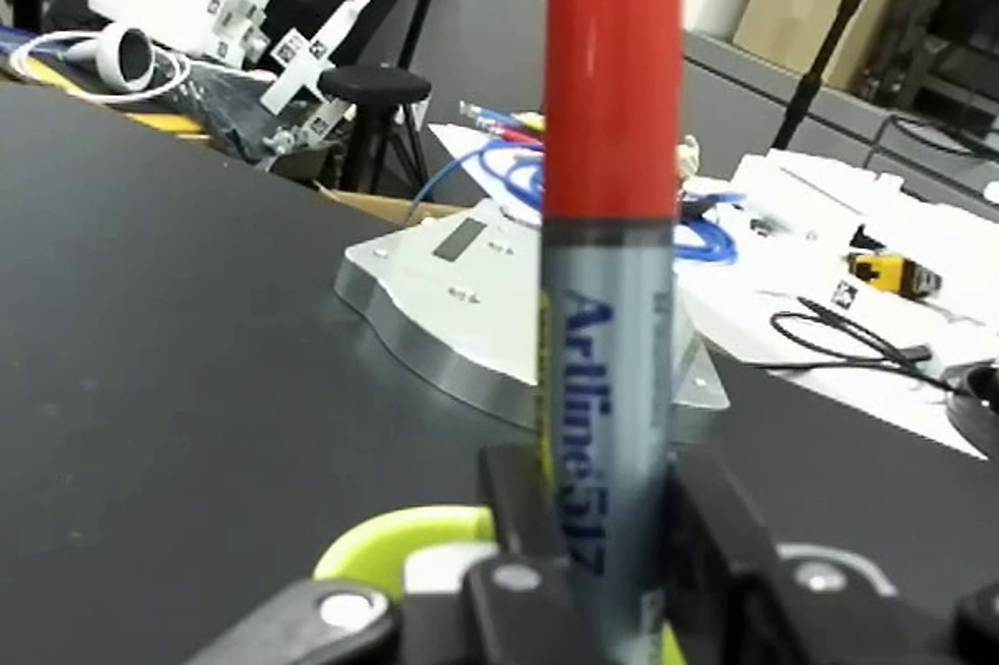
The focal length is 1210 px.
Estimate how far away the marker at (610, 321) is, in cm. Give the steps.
Actual size ~ 1.6 cm
Edge pixels: (540, 319), (670, 323)
Apparent size = sqrt((670 - 540)**2 + (323 - 319)**2) = 130 px
Distance = focal length * actual size / apparent size = 1210 * 1.6 / 130 = 14.9 cm
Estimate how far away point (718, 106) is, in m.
2.45
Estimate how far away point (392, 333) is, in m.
0.52
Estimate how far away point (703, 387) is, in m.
0.55
